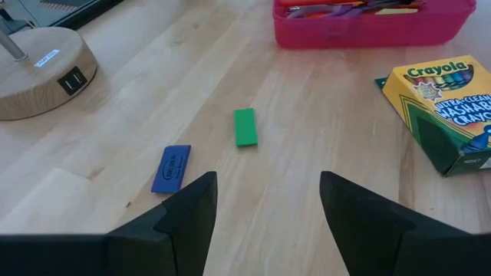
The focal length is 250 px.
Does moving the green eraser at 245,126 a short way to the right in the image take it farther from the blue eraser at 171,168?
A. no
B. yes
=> B.
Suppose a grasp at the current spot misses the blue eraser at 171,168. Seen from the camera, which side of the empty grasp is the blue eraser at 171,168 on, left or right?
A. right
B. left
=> B.
